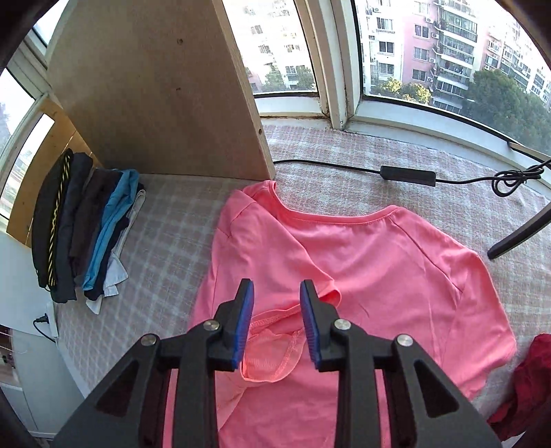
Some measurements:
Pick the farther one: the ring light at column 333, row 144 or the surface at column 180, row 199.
Not in this picture
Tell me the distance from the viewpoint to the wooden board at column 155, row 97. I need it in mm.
220 mm
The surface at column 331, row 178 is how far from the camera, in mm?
255 mm
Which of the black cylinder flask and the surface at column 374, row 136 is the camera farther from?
No black cylinder flask in this image
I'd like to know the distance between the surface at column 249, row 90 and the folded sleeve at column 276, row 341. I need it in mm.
273 mm
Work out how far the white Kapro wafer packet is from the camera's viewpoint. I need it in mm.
Not found
